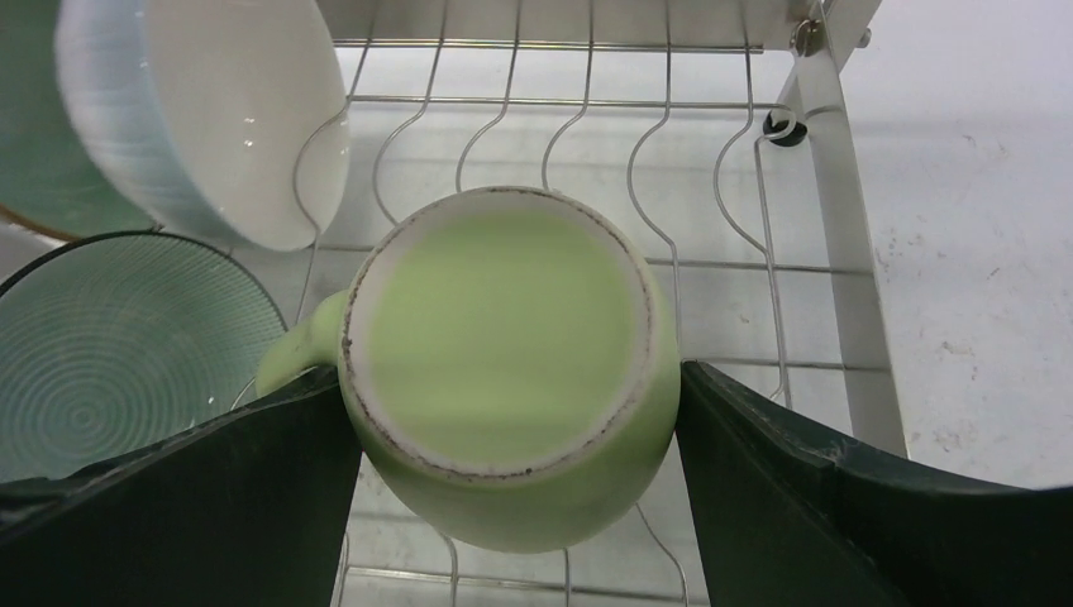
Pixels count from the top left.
Before I pick it up, is the green mug seen at (x=494, y=334) wider than 0.036 meters? -> yes
Distance, the green mug seen at (x=494, y=334) to the white bowl seen at (x=233, y=68)? -> 0.181 meters
The teal plate seen at (x=143, y=323) and the green mug seen at (x=494, y=334): which one is nearer to the camera? -> the green mug
